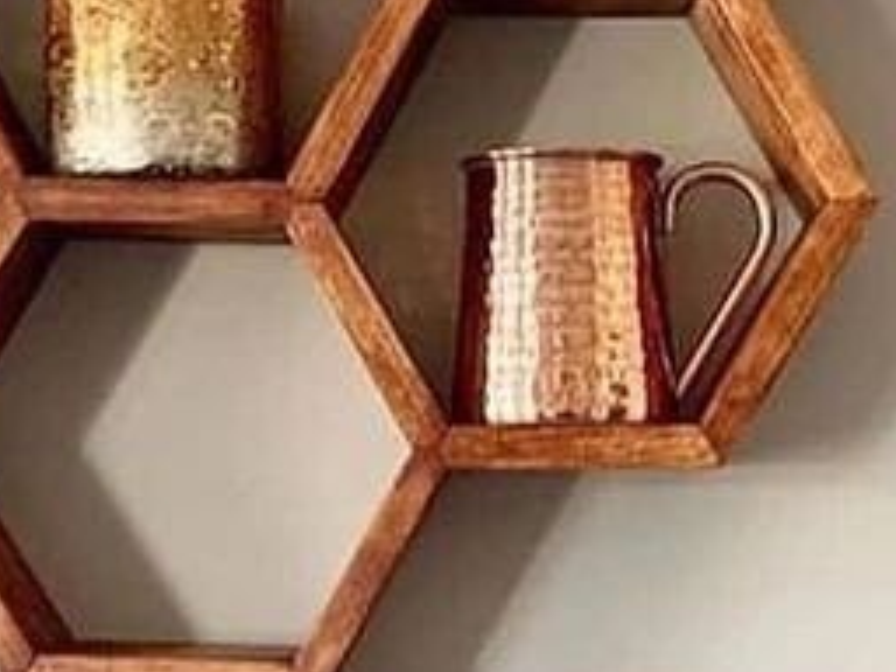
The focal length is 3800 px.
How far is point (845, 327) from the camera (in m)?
1.505
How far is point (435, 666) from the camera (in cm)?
151.2
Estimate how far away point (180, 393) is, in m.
1.508
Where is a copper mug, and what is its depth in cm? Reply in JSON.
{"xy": [582, 285], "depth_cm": 141.4}
